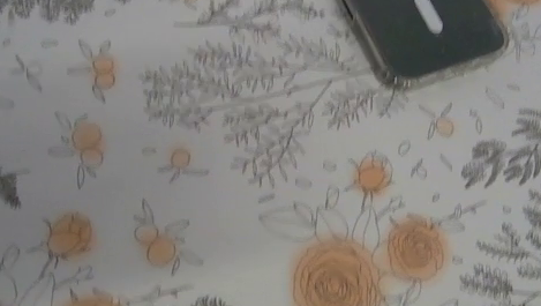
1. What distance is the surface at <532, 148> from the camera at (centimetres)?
I'd say 26.3 cm.
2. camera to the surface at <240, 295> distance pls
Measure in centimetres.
20.9 cm.
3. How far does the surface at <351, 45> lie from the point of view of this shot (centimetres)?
I'd say 26.1 cm.
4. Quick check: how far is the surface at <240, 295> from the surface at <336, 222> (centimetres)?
Roughly 5.4 cm in a straight line.
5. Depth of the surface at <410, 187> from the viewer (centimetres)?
Its depth is about 24.2 cm.
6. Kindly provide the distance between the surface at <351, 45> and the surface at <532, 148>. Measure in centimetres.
It's about 10.5 cm.
